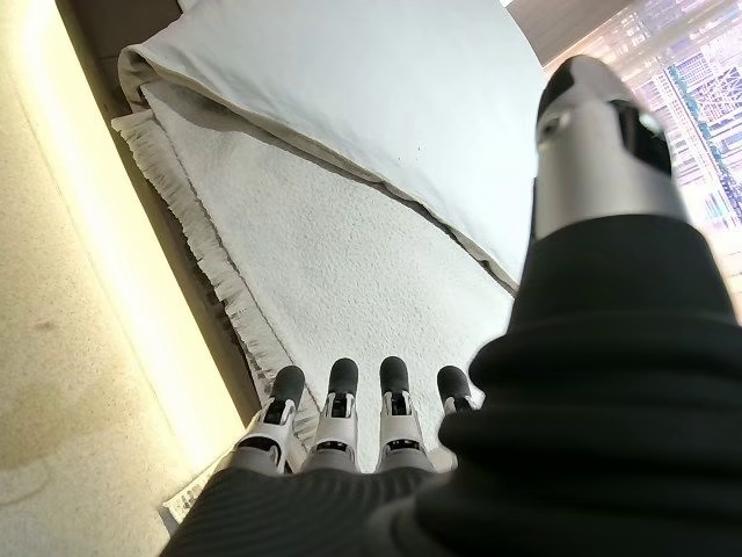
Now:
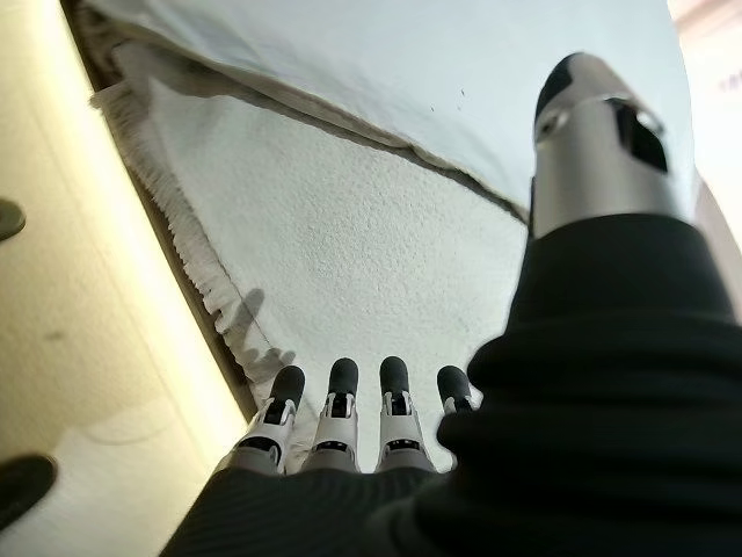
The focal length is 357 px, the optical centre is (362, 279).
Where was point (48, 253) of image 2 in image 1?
[41, 250]
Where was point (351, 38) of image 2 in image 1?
[343, 103]
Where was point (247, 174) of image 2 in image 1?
[257, 192]
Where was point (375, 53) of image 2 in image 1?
[359, 115]
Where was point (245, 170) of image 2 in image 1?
[255, 189]
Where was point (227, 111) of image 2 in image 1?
[241, 144]
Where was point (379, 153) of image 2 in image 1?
[360, 185]
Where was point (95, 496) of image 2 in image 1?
[79, 478]
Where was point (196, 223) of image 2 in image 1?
[211, 228]
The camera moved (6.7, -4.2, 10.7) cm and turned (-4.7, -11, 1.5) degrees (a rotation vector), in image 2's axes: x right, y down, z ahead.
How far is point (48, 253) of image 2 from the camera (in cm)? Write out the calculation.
In image 1: (41, 250)
Lens distortion: small
Corrected for the turn = (41, 250) rotated by (4.7, 11, -1.5) degrees = (145, 233)
Parallax in x = 145 - 48 = 97 px
Pixels from centre = 145 - 362 = -217 px
Depth = (focal length × move right - pixels from centre × move ahead) / parallax = (357 × 6.7 - (-217) × 10.7) / 97 = (2391.9 - (-2321.9)) / 97 = 4713.8 / 97 = 48.6 cm
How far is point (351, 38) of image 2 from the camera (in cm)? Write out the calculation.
In image 1: (343, 103)
Lens distortion: small
Corrected for the turn = (343, 103) rotated by (4.7, 11, -1.5) degrees = (407, 63)
Parallax in x = 407 - 351 = 56 px
Pixels from centre = 407 - 362 = 45 px
Depth = (focal length × move right - pixels from centre × move ahead) / parallax = (357 × 6.7 - 45 × 10.7) / 56 = (2391.9 - 481.5) / 56 = 1910.4 / 56 = 34.1 cm
